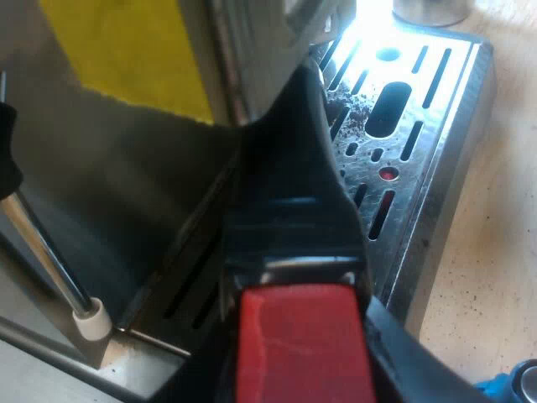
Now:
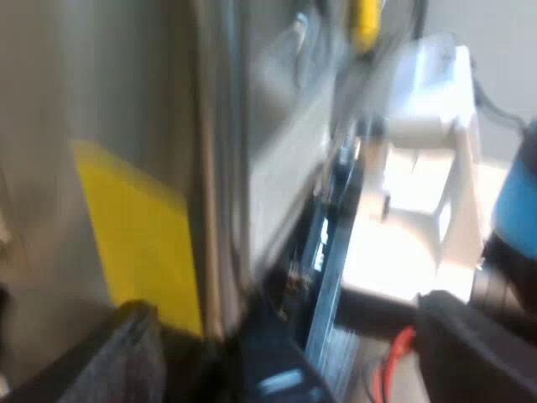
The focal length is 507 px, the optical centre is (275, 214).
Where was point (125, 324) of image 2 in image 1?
on the gripper
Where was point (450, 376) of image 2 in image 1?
on the gripper
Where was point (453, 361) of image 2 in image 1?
on the gripper
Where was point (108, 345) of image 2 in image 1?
on the gripper
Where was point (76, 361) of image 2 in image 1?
on the gripper
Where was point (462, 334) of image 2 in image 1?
on the gripper
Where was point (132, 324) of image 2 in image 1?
on the gripper
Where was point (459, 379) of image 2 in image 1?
on the gripper
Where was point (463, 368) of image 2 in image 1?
on the gripper
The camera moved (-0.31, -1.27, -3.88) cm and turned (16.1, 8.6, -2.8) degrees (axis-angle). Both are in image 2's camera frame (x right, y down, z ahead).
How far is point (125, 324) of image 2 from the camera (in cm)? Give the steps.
Same point in image 1: it moves with the camera, so can't triangulate
Depth ≈ 10.1 cm
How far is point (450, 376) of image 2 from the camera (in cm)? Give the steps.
Same point in image 1: it moves with the camera, so can't triangulate
Depth ≈ 10.3 cm
